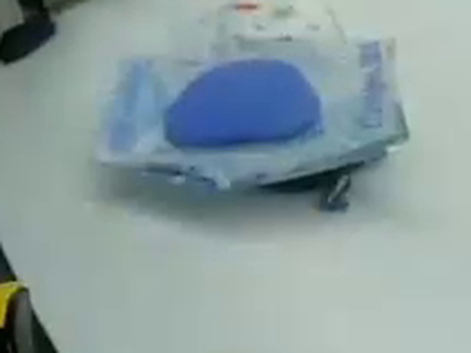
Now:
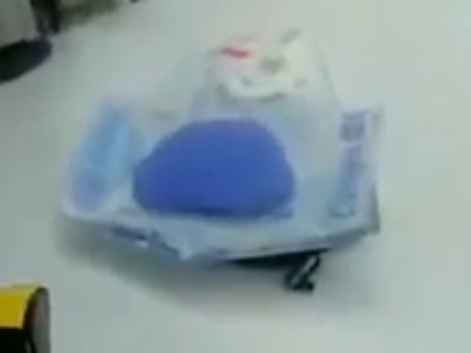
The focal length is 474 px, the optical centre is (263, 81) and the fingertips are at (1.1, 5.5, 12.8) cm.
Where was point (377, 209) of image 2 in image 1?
[403, 120]
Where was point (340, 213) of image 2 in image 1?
[369, 125]
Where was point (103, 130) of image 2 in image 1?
[128, 83]
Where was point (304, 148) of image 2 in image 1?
[325, 77]
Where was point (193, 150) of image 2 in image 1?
[220, 89]
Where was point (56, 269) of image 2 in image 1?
[85, 218]
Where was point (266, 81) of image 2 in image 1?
[280, 25]
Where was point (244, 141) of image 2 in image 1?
[267, 76]
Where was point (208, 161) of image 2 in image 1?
[236, 97]
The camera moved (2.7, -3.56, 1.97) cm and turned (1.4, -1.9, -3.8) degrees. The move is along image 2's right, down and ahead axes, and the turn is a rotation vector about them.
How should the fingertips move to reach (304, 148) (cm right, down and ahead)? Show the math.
Same point in image 1: (325, 77)
Lens distortion: small
With the camera's turn undone = (325, 77) rotated by (-1.4, 1.9, 3.8) degrees = (341, 93)
Disparity in y = 93 - 148 = -55 px
Pixels from centre = 93 - 81 = 12 px
Depth = (focal length * move down - pixels from centre * move ahead) / disparity = (474 * (-3.56) - 12 * 1.97) / (-55) = (-1687.44 - 23.64) / (-55) = -1711.08 / (-55) = 31.1 cm
Right of the camera = (x - centre x) * depth / focal length = (304 - 263) * 31.1 / 474 = 2.7 cm
Down from the camera = (y - centre y) * depth / focal length = (148 - 81) * 31.1 / 474 = 4.4 cm
From the fingertips = (right, down, depth) - fingertips = (2.7, 4.4, 31.1) - (1.1, 5.5, 12.8) = (1.6, -1.1, 18.3) cm
If I closed now, would that point be between the fingertips? no
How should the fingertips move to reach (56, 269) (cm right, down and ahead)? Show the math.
Same point in image 1: (85, 218)
Lens distortion: too large to triangulate
Estimated depth ~ 30.0 cm
Right of the camera ~ -15.0 cm
Down from the camera ~ 13.6 cm
From the fingertips = (right, down, depth) - fingertips = (-15.0, 13.6, 30.0) - (1.1, 5.5, 12.8) = (-16.1, 8.1, 17.2) cm
If I closed now, would that point be between the fingertips? no
